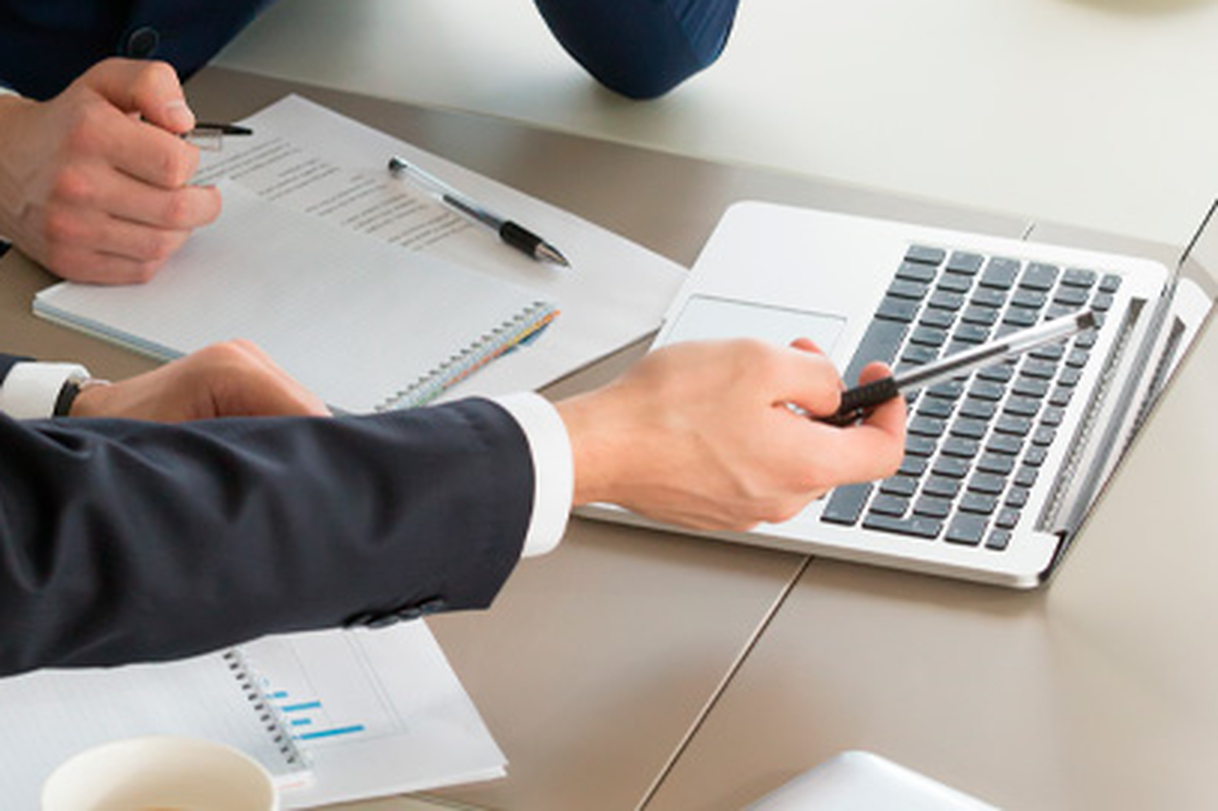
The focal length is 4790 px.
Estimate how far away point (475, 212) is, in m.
2.54
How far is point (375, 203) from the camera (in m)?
2.54
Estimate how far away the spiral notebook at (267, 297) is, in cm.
246.1
